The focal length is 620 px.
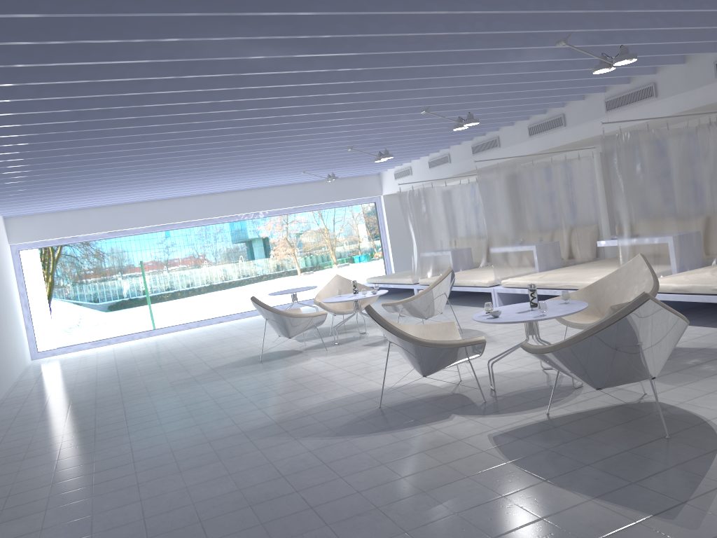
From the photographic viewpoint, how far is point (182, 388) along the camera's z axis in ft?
20.8

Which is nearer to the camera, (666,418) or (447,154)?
(666,418)

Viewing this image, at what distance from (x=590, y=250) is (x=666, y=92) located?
111 inches

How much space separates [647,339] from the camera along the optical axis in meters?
3.30

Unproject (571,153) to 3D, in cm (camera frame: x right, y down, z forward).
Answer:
(318, -172, 925)

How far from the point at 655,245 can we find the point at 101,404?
5.76 metres

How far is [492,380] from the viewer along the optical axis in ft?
14.8

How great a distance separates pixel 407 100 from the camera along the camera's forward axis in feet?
20.3

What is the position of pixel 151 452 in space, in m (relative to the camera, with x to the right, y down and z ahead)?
(-1.44, 1.27, 4.31)

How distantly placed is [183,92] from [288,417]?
2570mm

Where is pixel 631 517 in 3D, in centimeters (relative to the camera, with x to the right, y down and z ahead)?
(108, 99, 247)

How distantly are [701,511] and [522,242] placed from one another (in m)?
6.10

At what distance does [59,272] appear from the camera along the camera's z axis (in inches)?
484

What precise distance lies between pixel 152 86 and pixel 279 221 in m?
9.77

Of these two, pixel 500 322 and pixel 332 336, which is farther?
pixel 332 336

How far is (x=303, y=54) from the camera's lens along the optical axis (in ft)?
13.0

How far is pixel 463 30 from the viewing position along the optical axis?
4006mm

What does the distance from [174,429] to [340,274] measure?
9.90m

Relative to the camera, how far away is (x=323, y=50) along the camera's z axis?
4.01 m

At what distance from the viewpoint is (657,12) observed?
15.3 feet

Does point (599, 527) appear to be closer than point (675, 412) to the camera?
Yes

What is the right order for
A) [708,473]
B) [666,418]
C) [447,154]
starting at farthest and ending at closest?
[447,154]
[666,418]
[708,473]

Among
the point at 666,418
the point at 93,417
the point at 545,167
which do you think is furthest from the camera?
the point at 545,167
